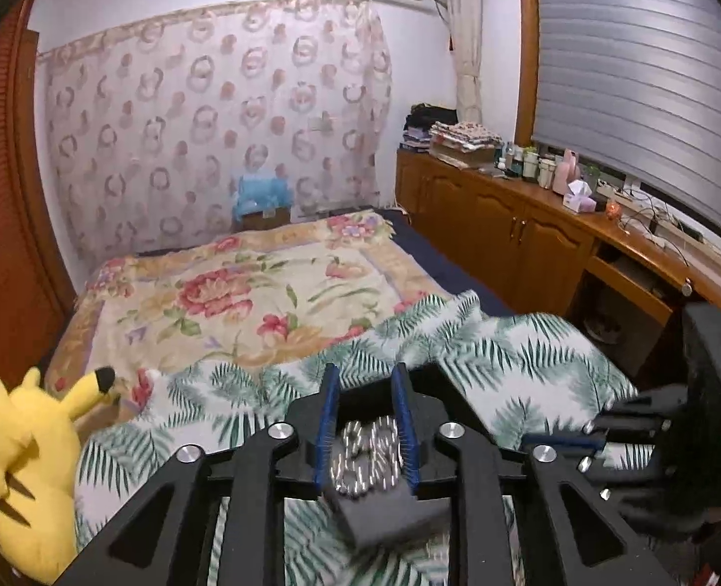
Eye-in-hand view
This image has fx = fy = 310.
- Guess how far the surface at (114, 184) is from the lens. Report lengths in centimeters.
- 132.9 cm
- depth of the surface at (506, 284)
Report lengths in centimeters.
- 145.9 cm
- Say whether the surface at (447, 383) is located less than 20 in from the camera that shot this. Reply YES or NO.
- YES
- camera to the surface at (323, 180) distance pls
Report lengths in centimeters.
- 193.9 cm
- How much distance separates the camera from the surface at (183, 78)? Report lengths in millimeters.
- 1221 mm
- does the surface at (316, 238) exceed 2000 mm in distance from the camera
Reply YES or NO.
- NO
